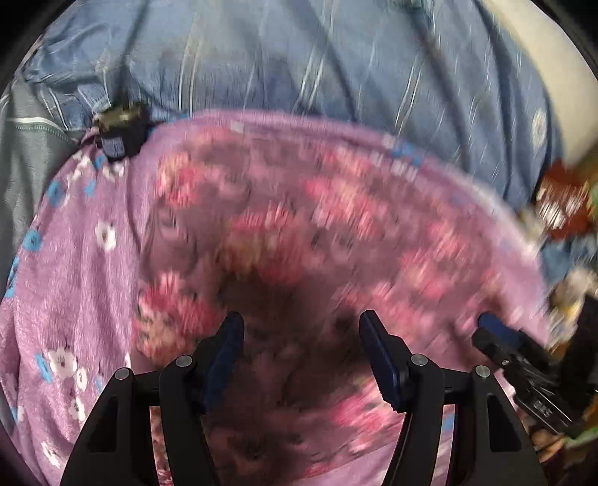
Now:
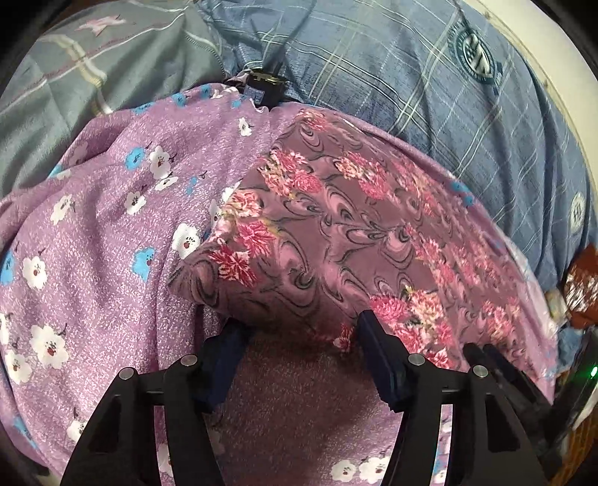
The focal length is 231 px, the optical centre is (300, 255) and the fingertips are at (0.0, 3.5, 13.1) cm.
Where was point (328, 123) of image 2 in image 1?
[198, 169]
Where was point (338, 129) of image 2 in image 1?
[213, 176]
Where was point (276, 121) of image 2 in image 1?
[139, 192]
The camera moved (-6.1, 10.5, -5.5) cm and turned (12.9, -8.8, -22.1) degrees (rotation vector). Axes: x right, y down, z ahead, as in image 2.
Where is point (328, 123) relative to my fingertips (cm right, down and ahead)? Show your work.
Match in image 1: (198, 169)
Lens distortion: too large to triangulate
Depth ≈ 22.9 cm
Right of the camera ≈ 3.2 cm
Down from the camera ≈ -15.0 cm
Offset = (right, down, depth) - fingertips = (3.2, -15.0, 22.9) - (0.0, 3.5, 13.1) = (3.2, -18.5, 9.8) cm
Would the fingertips close on that exact spot? no
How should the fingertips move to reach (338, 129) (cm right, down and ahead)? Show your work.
Match in image 1: (213, 176)
Lens distortion: too large to triangulate
Depth ≈ 22.8 cm
Right of the camera ≈ 4.2 cm
Down from the camera ≈ -14.1 cm
Offset = (right, down, depth) - fingertips = (4.2, -14.1, 22.8) - (0.0, 3.5, 13.1) = (4.2, -17.6, 9.7) cm
Would the fingertips close on that exact spot? no
